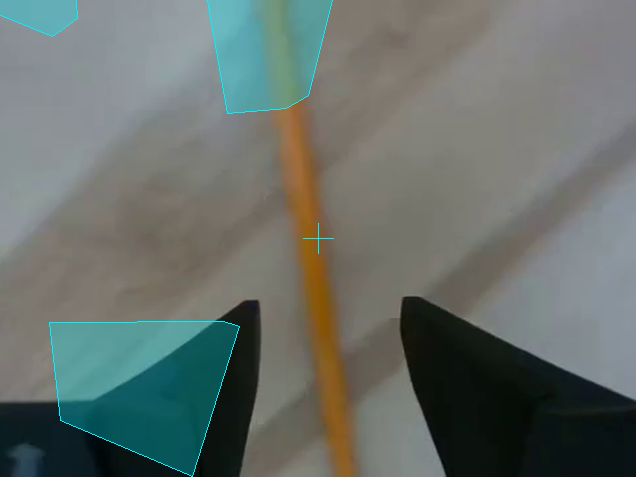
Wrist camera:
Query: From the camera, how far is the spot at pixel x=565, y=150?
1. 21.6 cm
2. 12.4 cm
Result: 2
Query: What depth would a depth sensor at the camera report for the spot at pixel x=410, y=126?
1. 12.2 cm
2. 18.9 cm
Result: 1
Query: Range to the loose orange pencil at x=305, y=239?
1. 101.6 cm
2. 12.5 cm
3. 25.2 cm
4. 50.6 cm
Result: 2
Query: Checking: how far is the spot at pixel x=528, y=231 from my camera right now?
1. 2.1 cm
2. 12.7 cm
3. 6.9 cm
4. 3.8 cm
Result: 2
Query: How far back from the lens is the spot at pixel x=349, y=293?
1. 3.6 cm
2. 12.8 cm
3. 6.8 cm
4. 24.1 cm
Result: 2
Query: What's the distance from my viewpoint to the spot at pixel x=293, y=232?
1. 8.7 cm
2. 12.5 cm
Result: 2
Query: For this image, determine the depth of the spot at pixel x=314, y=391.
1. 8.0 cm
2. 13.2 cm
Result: 2
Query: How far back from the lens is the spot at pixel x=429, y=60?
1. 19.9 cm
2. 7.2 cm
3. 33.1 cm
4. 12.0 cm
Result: 4
